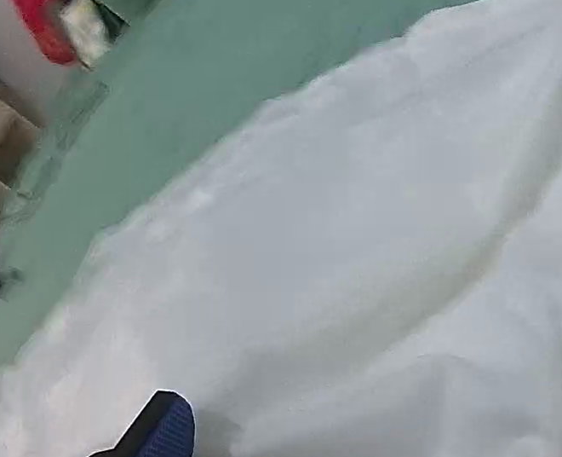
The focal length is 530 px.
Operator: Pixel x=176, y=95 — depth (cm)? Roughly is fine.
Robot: About 45 centimeters
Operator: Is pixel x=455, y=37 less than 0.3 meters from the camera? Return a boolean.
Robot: True
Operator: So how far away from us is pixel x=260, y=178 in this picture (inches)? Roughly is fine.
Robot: About 9 inches
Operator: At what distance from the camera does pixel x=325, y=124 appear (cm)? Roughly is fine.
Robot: About 21 centimeters
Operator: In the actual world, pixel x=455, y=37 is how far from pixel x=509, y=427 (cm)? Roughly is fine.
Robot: About 14 centimeters
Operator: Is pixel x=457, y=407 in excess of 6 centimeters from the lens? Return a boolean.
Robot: True
